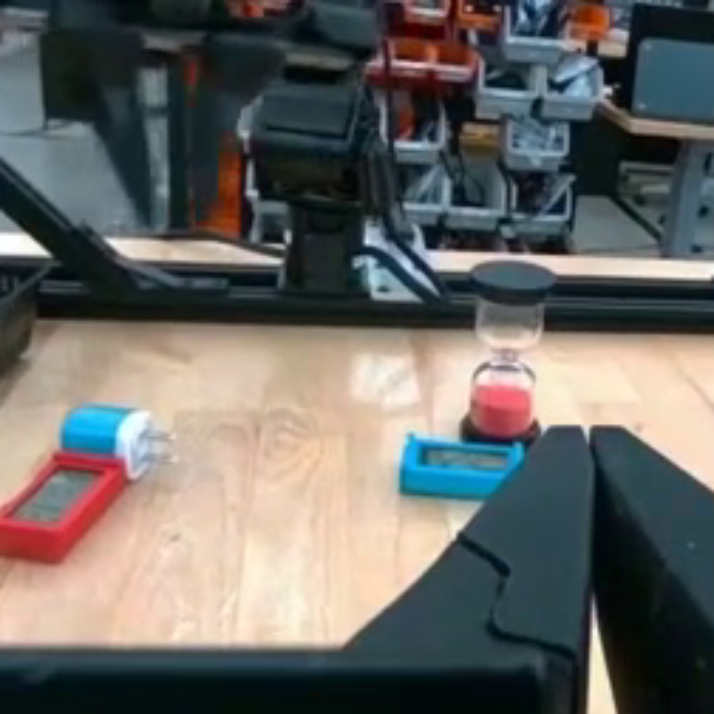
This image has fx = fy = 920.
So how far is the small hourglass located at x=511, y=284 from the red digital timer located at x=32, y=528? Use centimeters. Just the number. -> 25.5
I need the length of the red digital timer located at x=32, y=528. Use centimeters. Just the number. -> 6.2
